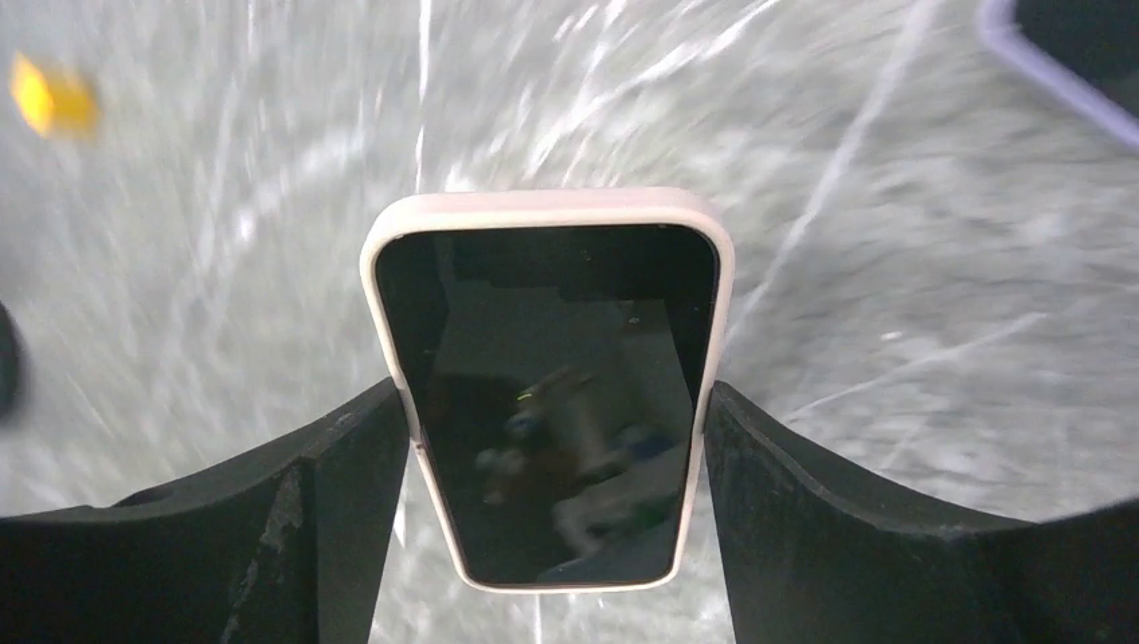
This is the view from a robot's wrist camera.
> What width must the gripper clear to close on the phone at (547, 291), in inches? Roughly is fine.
3
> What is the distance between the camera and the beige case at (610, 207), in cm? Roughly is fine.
11
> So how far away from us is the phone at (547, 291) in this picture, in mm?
119
